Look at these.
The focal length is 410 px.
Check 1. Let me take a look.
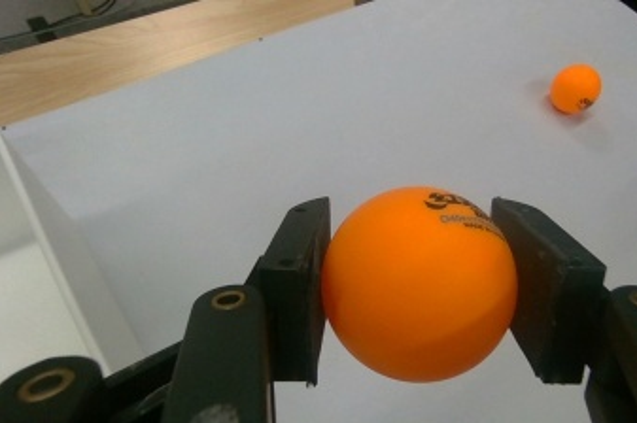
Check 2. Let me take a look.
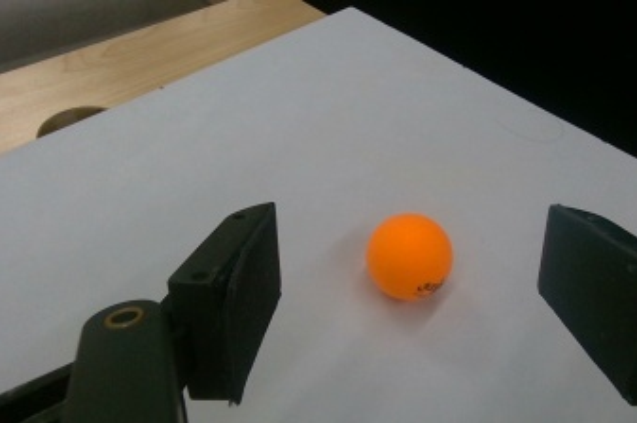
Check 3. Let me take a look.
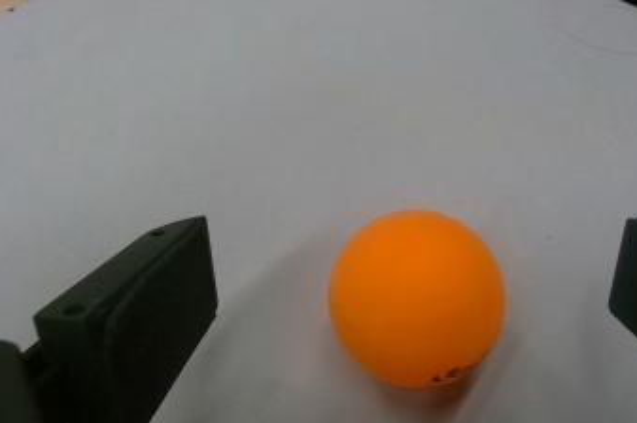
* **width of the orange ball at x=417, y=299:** 38mm
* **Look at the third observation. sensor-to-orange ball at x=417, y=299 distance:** 81mm
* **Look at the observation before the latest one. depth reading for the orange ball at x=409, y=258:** 178mm
